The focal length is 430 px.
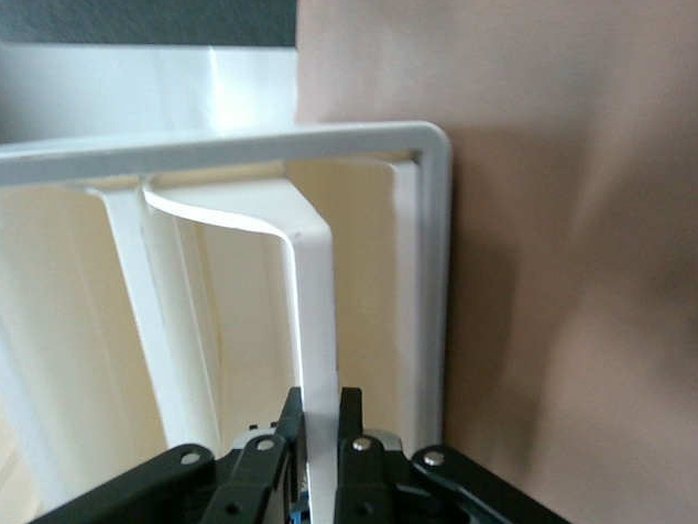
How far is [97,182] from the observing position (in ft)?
0.585

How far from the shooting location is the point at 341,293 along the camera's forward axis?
299mm

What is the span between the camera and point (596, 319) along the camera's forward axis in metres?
0.146

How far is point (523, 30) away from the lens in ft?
0.545

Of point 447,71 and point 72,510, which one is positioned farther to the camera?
point 447,71

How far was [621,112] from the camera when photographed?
0.129 m

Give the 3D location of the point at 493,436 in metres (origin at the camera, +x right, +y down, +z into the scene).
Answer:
(0.075, 0.090, 0.217)

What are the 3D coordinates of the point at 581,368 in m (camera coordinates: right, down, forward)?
(0.085, 0.039, 0.155)

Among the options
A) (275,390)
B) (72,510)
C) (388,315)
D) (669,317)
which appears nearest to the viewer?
(72,510)

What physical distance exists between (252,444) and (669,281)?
0.127 metres

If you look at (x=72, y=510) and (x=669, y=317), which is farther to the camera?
(x=669, y=317)

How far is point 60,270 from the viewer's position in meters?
0.258

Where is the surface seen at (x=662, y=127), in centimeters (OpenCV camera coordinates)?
(8.7, -3.7, 11.7)

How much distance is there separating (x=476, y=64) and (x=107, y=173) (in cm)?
16.9

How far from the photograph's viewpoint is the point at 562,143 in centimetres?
15.3

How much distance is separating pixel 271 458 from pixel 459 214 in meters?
0.160

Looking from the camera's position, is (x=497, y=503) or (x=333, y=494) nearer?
(x=497, y=503)

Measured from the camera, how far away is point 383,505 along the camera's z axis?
86 mm

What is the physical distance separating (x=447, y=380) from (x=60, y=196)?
0.263 m

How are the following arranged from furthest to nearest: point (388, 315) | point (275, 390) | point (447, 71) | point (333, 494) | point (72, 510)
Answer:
point (275, 390) > point (388, 315) > point (447, 71) > point (333, 494) > point (72, 510)

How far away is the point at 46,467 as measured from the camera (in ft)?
0.729

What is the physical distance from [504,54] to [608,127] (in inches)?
2.56

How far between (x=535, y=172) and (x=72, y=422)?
28.0 centimetres
